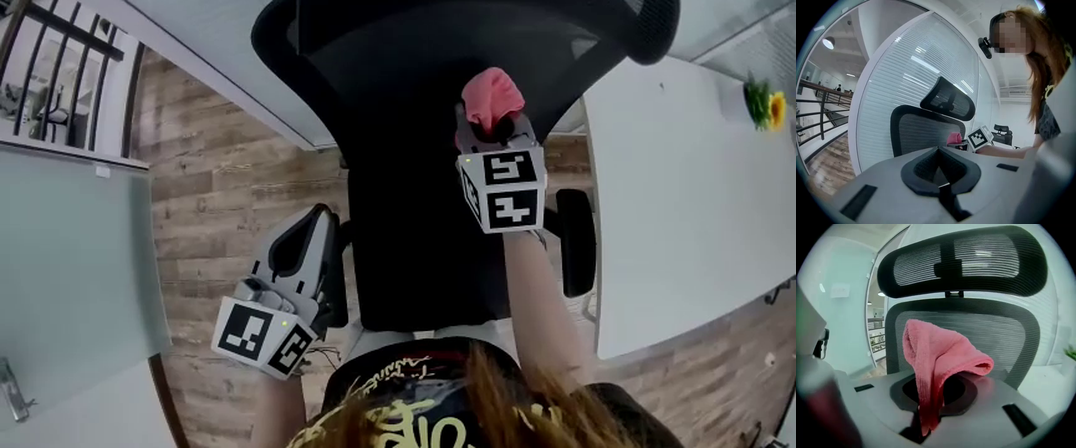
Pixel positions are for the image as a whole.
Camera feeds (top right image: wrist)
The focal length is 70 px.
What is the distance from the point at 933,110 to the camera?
29.5 cm

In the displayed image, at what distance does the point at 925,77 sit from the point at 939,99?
251 mm

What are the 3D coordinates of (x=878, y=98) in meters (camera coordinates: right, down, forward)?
(-0.294, -0.072, 0.267)

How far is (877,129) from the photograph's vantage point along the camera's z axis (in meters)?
0.27

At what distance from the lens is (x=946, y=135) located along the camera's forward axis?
0.43 meters

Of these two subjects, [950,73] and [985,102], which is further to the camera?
[985,102]

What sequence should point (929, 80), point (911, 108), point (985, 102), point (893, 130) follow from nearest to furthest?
1. point (893, 130)
2. point (911, 108)
3. point (929, 80)
4. point (985, 102)

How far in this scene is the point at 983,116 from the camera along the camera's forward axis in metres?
1.07

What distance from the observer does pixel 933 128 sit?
0.37m

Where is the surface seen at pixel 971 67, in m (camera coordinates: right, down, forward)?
(0.501, -0.663, 0.781)

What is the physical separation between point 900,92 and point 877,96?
0.408ft

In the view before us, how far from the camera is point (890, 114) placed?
1.004 ft

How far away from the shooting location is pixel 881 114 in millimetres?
281

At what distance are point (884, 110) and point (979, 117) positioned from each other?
1146 millimetres

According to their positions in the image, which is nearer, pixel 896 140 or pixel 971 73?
pixel 896 140

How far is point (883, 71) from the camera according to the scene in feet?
0.86

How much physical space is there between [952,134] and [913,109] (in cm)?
22.7
